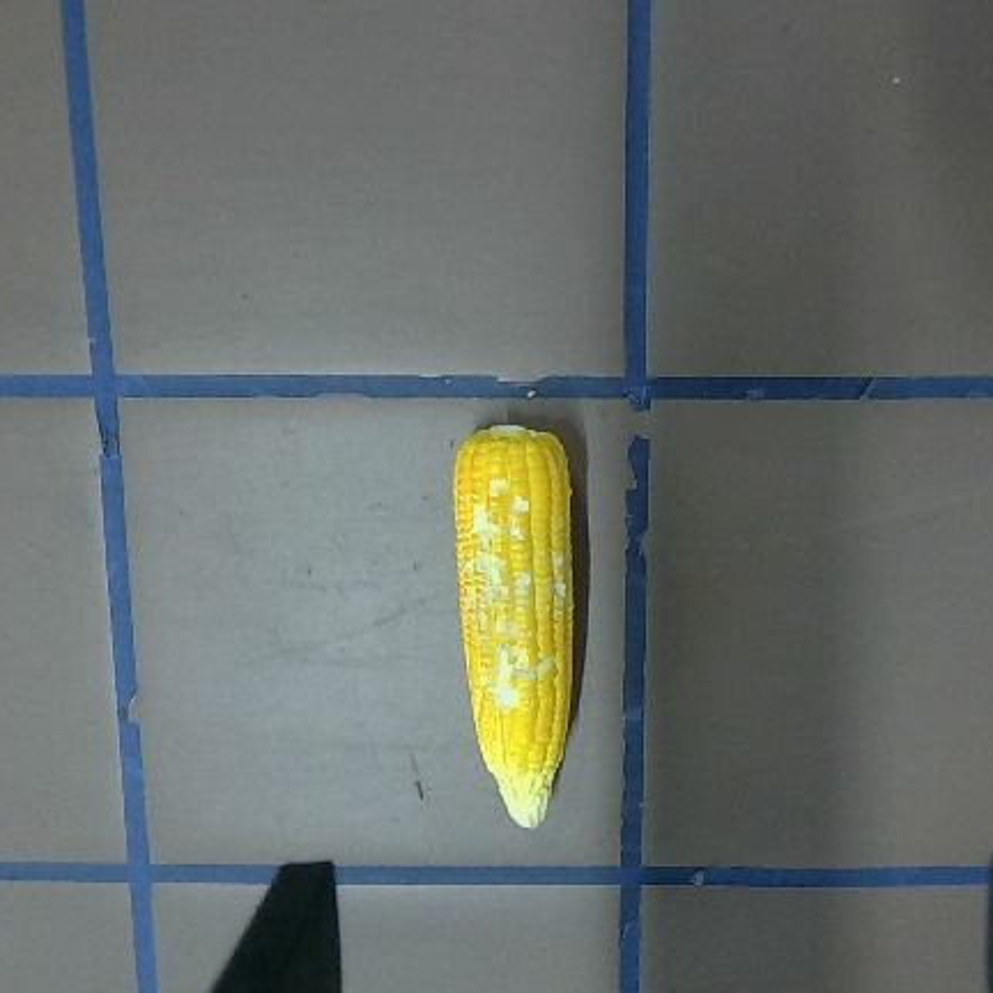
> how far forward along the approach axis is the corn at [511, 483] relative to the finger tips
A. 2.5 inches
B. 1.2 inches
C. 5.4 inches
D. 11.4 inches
D. 11.4 inches
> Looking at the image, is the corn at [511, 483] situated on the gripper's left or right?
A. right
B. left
B. left
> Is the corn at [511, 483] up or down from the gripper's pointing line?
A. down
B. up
B. up
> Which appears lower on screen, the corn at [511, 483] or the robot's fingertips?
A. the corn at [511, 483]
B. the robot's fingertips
B. the robot's fingertips
